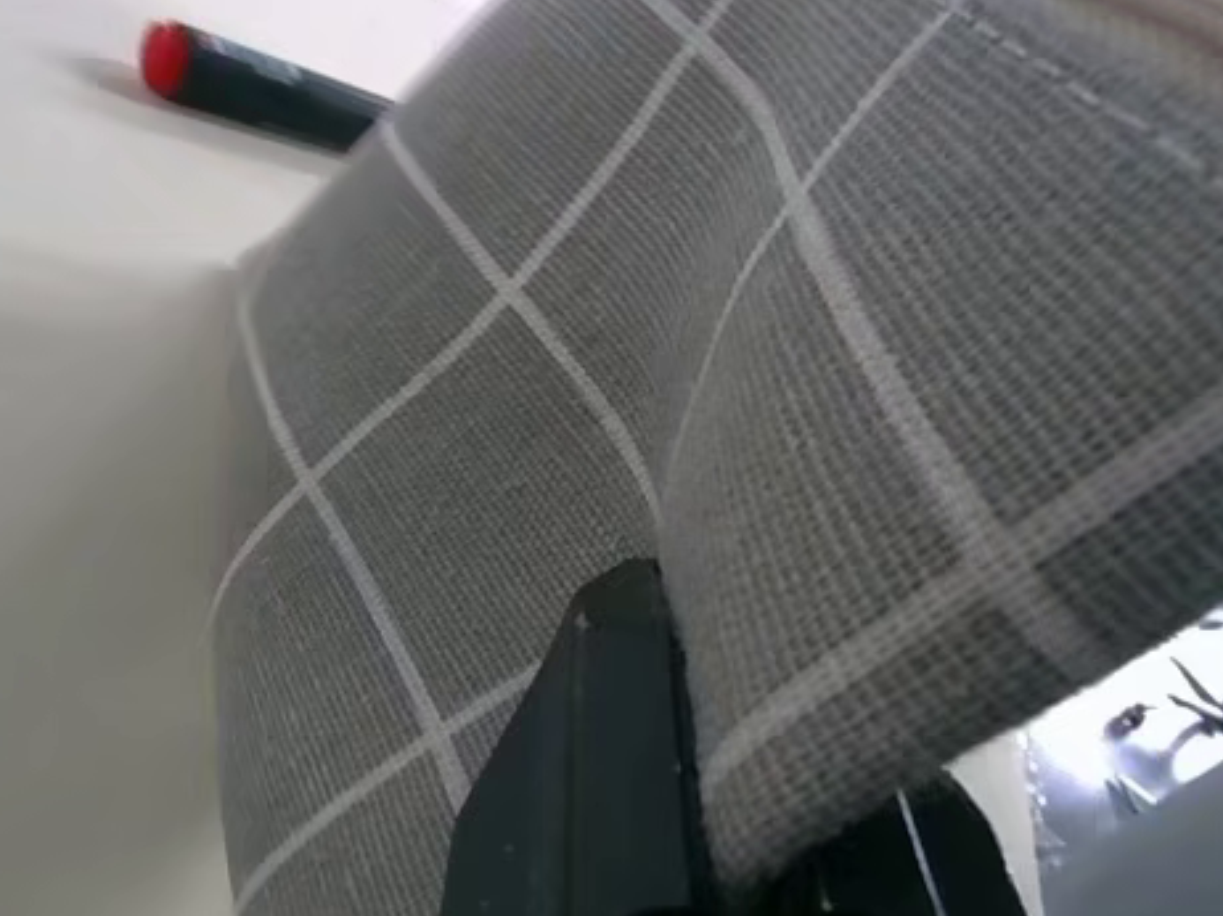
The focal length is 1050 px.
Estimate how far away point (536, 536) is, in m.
0.107
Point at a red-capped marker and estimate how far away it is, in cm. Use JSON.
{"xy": [266, 80], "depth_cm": 29.5}
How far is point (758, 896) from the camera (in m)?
0.060
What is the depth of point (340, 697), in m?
0.114
